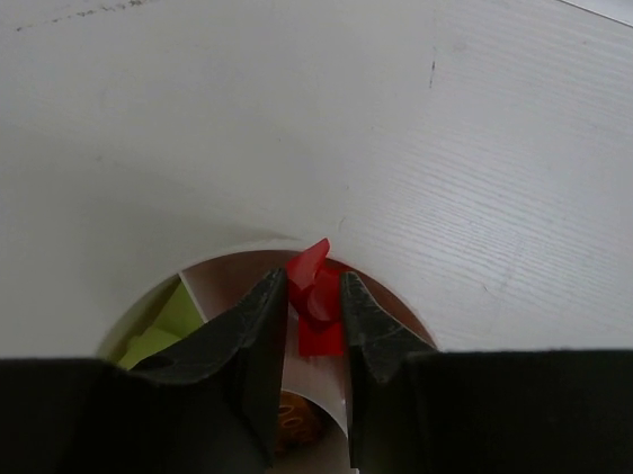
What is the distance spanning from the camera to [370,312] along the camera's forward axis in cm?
10.3

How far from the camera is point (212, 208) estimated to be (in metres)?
0.26

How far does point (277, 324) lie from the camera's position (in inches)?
5.33

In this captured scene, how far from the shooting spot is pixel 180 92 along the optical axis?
0.833 feet

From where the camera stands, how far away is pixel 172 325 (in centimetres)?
17.9

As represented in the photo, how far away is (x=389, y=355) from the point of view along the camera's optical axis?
7.8cm

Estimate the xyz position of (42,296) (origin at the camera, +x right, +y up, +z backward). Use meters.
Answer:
(-0.159, -0.035, -0.258)

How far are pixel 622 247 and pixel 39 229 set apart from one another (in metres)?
0.35

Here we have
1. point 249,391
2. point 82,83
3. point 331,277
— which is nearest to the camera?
point 249,391

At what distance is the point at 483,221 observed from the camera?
261 millimetres

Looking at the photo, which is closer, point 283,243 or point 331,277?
point 331,277

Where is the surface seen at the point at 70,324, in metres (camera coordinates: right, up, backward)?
(-0.143, -0.051, -0.259)

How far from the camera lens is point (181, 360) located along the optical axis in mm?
77

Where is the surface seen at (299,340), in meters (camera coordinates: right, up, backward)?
(-0.006, -0.038, -0.161)

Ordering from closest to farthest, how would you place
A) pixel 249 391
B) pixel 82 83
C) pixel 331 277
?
1. pixel 249 391
2. pixel 331 277
3. pixel 82 83

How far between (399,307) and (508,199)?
0.09 meters

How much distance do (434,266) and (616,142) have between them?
0.444 feet

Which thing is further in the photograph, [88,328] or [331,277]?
[88,328]

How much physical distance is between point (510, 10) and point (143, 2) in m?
0.21

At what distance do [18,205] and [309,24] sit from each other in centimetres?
19.7

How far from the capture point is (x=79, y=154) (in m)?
0.25

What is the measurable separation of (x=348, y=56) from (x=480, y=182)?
10.8cm

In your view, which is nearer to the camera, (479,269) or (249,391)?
(249,391)
